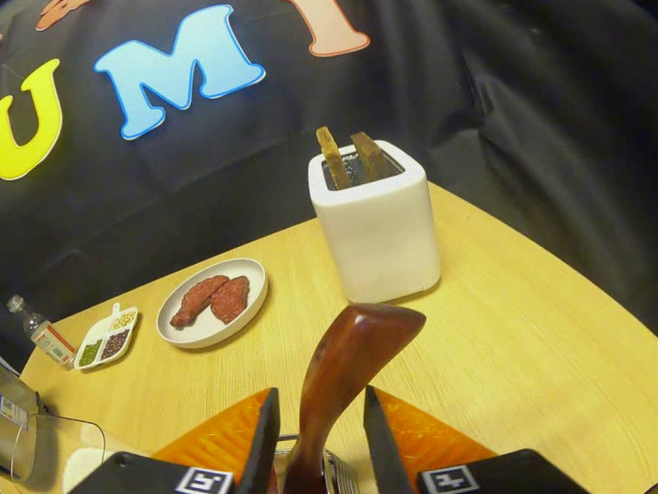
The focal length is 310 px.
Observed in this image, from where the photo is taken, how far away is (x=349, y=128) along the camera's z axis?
0.738 meters

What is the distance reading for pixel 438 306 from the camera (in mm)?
319

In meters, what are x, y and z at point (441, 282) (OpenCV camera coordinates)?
(0.136, 0.047, 0.349)

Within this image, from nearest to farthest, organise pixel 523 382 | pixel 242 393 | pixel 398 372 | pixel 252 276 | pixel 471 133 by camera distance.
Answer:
pixel 523 382, pixel 398 372, pixel 242 393, pixel 252 276, pixel 471 133

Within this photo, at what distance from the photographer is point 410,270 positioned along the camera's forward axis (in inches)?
12.48

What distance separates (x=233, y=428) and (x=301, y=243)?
496 mm

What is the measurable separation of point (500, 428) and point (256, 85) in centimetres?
81.5

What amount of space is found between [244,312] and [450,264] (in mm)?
281

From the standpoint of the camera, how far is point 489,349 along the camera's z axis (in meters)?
0.245

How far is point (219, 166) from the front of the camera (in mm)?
678

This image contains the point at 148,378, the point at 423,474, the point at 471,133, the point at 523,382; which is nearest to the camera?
the point at 423,474

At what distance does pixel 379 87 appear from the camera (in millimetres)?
711

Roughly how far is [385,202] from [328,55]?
634 mm

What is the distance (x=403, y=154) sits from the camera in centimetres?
32.0

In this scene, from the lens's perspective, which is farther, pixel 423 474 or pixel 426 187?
pixel 426 187

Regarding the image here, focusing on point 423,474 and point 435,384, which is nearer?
point 423,474

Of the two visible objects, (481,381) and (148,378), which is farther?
(148,378)

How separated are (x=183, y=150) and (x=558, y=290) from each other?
0.771m

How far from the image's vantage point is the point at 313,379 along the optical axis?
11.3 cm

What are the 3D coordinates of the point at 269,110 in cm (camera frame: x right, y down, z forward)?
(-14.0, -37.4, 66.0)

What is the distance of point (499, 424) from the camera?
0.568 ft

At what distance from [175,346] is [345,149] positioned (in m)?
0.411

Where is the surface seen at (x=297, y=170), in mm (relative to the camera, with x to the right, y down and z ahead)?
(-77, -217, 741)
